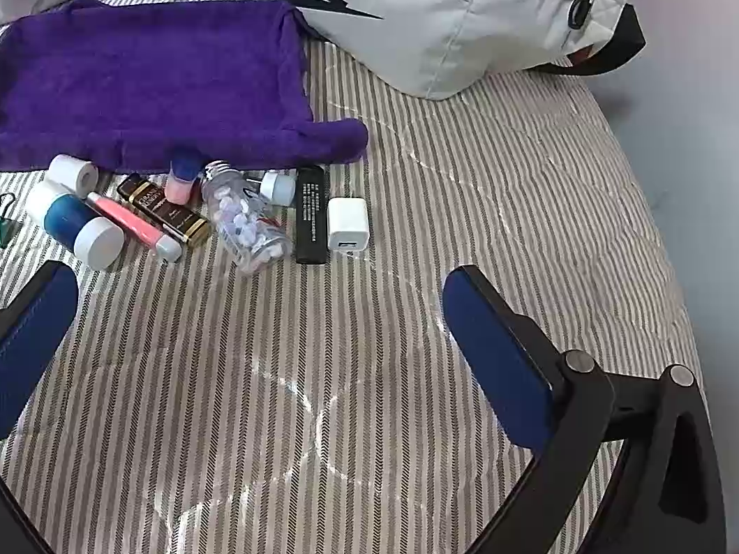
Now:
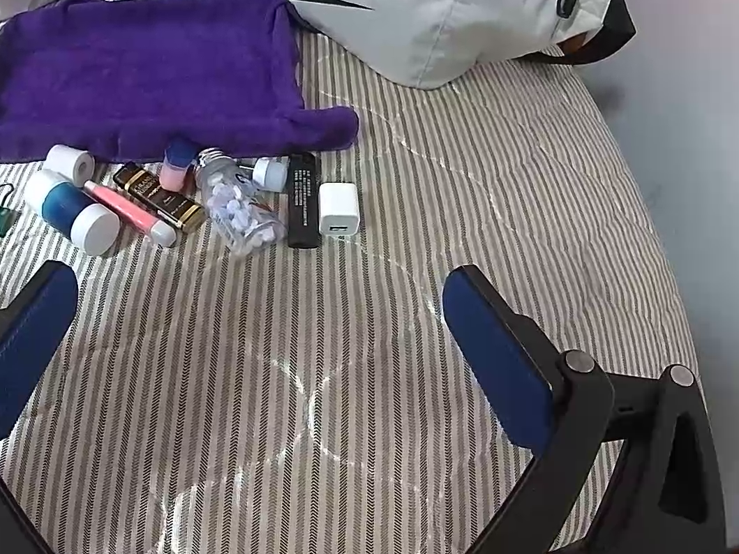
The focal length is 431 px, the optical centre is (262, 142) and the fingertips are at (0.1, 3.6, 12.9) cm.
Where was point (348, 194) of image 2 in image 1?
[357, 209]
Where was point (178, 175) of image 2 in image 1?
[184, 188]
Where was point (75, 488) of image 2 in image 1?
[78, 505]
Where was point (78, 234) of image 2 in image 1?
[81, 248]
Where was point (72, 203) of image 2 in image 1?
[75, 216]
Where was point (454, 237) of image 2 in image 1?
[463, 252]
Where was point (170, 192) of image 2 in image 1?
[176, 206]
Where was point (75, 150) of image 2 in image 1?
[77, 160]
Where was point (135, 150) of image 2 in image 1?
[139, 160]
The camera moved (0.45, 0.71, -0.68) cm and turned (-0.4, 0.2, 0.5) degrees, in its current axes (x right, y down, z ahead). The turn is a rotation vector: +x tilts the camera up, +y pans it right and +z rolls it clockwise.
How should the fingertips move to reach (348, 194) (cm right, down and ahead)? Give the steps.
Same point in image 1: (357, 209)
Lens distortion: too large to triangulate
Depth ≈ 29.2 cm
Right of the camera ≈ 6.0 cm
Down from the camera ≈ 3.6 cm
Offset = (right, down, depth) - fingertips = (6.0, 3.6, 29.2) - (0.1, 3.6, 12.9) = (5.9, 0.0, 16.3) cm
Would the fingertips close on that exact spot? no
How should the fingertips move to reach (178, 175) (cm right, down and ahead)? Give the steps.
Same point in image 1: (184, 188)
Lens distortion: small
With the camera's turn undone = (184, 188) rotated by (0.4, -0.2, -0.5) degrees = (183, 186)
Disparity in y = 186 - 175 = 11 px
Pixels from centre = 186 - 142 = 44 px
Depth = (focal length · move down - pixels from centre · move ahead) / disparity = (431 · 0.71 - 44 · (-0.68)) / 11 = (306.01 - (-29.92)) / 11 = 335.93 / 11 = 30.5 cm
Right of the camera = (x - centre x) · depth / focal length = (178 - 262) · 30.5 / 431 = -5.9 cm
Down from the camera = (y - centre y) · depth / focal length = (175 - 142) · 30.5 / 431 = 2.3 cm
Offset = (right, down, depth) - fingertips = (-5.9, 2.3, 30.5) - (0.1, 3.6, 12.9) = (-6.0, -1.3, 17.6) cm
Would the fingertips close on that exact spot? no
